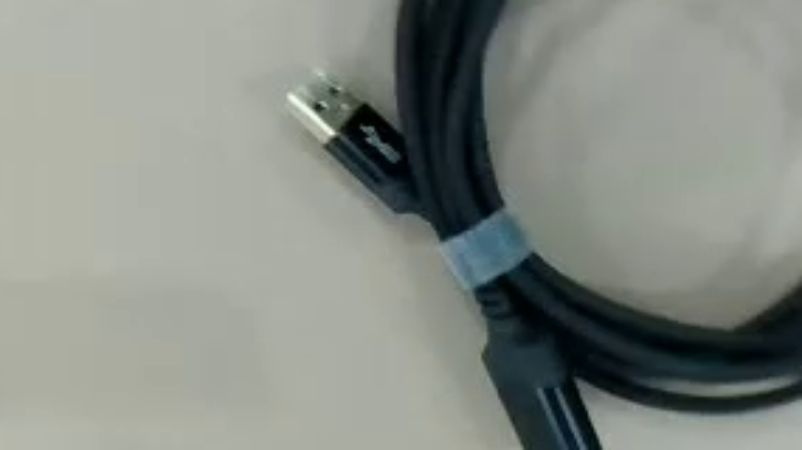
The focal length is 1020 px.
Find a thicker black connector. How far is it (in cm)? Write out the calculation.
Pixel: (533, 381)
Edge pixels: (507, 415), (576, 383)
Span in the image = sqrt((576 - 507)^2 + (415 - 383)^2) = 76 px
Actual span ≈ 1.6 cm
Distance = focal length * actual span / span in the image = 1020 * 1.6 / 76 = 21.5 cm
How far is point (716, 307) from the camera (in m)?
0.21
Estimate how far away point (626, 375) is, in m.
0.21
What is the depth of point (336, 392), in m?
0.23
